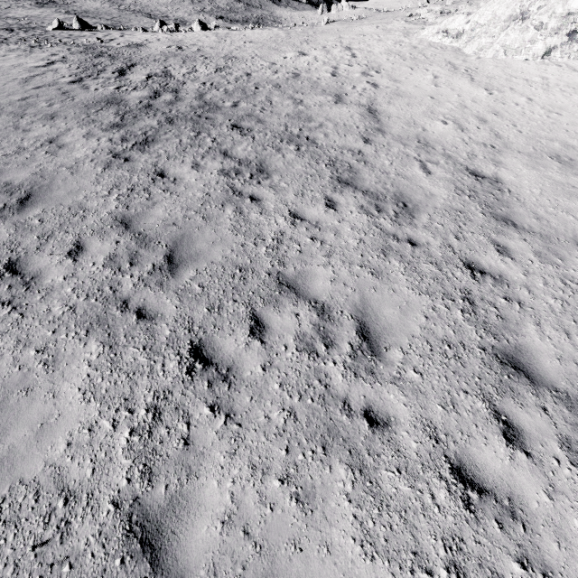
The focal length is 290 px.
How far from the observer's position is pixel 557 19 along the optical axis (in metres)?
13.0

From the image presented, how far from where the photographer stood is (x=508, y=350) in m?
5.04

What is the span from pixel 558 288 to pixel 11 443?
957cm

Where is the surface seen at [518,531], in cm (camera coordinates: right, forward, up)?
(279, 351, -294)

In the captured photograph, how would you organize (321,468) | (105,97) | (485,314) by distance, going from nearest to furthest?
(321,468)
(485,314)
(105,97)

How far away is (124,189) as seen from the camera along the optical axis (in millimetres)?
7438

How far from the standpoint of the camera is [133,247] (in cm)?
605

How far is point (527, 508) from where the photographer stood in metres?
3.66

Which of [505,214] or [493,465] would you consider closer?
[493,465]

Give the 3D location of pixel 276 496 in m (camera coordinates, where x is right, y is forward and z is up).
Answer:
(-0.15, 3.57, -2.56)

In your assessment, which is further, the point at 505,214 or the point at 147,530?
the point at 505,214

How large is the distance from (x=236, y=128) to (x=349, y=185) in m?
5.19

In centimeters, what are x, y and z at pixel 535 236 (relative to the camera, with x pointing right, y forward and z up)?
(590, 693, 127)

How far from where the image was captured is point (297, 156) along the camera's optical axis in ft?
30.1

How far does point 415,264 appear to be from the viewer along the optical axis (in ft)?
20.5

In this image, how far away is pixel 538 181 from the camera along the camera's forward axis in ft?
27.3

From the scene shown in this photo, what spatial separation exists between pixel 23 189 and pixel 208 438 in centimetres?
768

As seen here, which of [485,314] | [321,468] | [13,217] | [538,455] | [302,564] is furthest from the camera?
[13,217]

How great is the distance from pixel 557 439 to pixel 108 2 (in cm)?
11577

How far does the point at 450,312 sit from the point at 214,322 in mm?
4378

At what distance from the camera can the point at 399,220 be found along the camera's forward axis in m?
7.16

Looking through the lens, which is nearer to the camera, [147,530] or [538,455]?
[147,530]

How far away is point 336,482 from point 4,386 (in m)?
4.80
